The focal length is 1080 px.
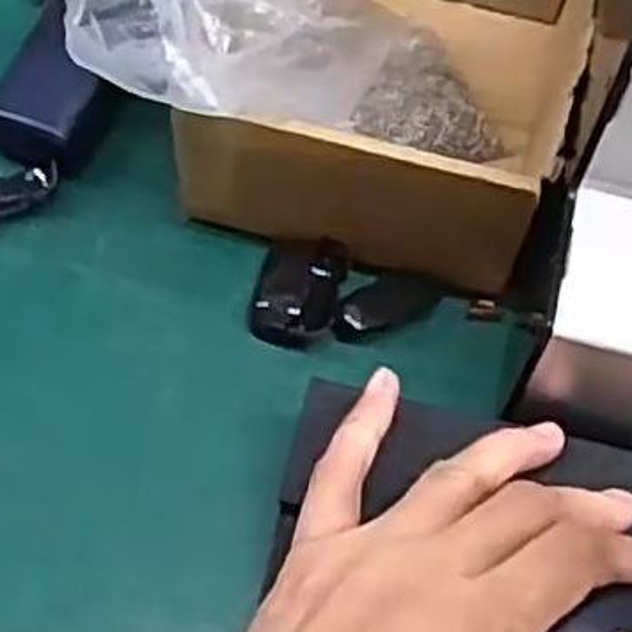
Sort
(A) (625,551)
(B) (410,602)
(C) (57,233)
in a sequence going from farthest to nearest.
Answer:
1. (C) (57,233)
2. (A) (625,551)
3. (B) (410,602)

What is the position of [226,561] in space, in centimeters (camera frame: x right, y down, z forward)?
(-3.0, 8.3, 36.5)

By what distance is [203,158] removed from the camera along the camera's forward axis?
399mm

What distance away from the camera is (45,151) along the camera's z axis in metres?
0.429

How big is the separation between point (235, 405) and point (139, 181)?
105 millimetres

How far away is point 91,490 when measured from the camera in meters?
0.372

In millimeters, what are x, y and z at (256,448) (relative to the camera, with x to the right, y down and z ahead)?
(-21, 47, 385)

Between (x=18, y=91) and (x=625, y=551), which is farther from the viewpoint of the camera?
(x=18, y=91)

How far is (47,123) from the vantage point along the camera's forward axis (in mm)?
427

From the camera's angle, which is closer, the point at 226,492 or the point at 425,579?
the point at 425,579

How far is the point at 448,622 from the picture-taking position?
271mm

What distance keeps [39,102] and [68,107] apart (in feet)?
0.039

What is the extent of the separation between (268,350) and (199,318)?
0.098 ft

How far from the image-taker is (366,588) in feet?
0.925

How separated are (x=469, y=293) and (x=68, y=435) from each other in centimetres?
16.2

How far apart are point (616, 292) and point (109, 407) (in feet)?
0.591

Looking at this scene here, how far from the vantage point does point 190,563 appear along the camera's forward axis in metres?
0.364

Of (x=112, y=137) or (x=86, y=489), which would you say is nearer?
(x=86, y=489)

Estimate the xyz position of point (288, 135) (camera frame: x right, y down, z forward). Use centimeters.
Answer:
(-1.0, -6.3, 37.7)

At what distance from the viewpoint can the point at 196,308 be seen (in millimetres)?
414

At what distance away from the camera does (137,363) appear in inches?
15.67

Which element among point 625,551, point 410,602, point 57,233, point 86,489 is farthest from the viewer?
point 57,233

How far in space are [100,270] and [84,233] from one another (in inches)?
0.72
